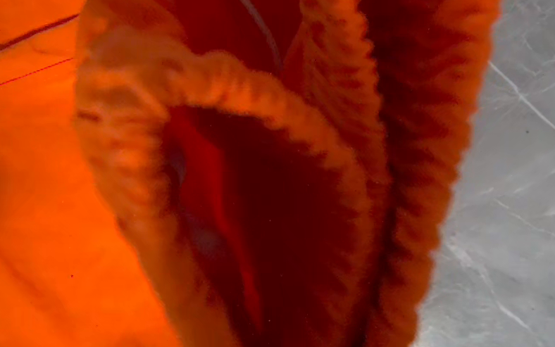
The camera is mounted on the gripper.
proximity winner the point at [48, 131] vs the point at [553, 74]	The point at [553, 74]
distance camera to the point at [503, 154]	0.28 meters
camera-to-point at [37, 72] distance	0.31 meters
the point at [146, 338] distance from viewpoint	0.32 meters
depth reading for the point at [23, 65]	0.31 meters
